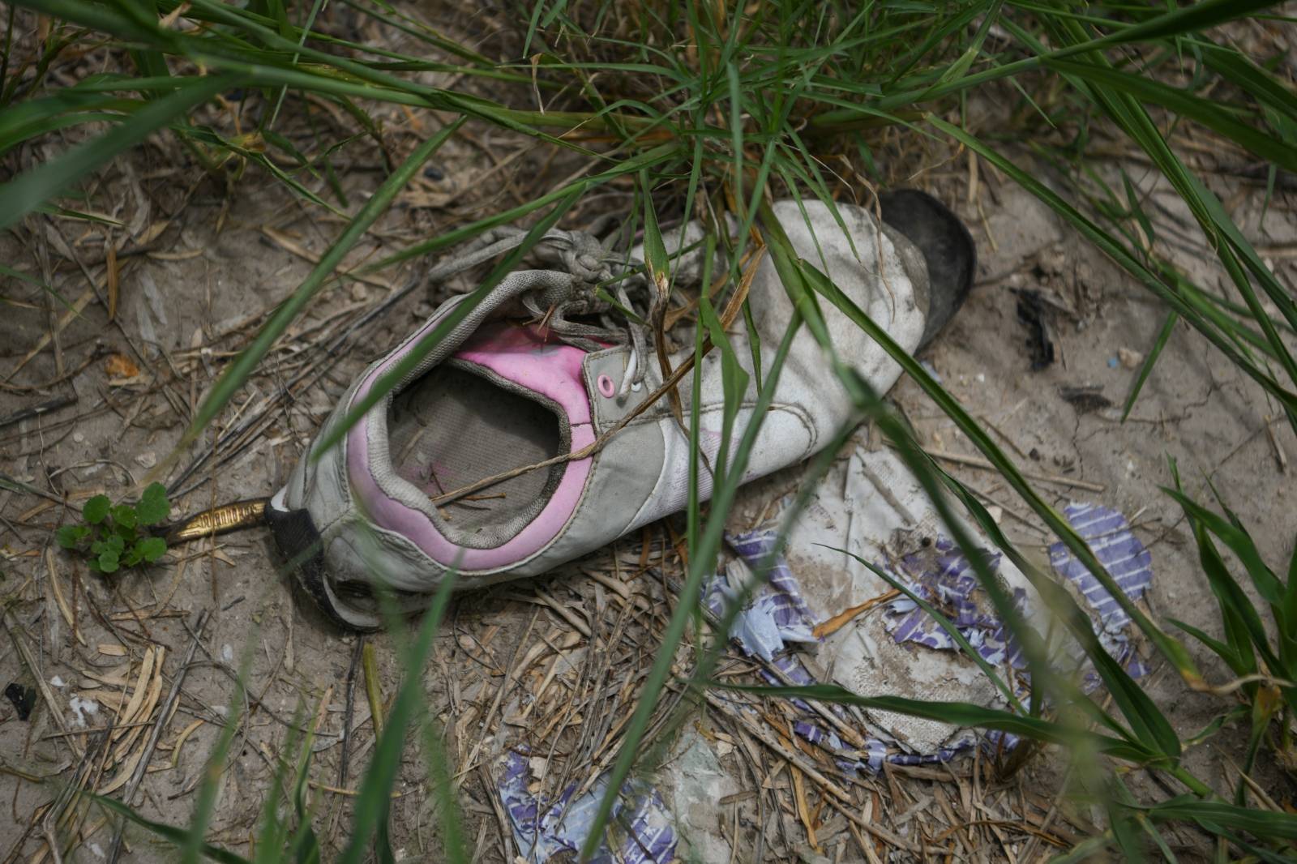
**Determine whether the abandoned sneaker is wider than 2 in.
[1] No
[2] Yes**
2

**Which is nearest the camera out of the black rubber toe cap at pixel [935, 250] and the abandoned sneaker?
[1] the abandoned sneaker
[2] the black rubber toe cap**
1

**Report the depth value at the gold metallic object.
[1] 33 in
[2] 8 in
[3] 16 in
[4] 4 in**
3

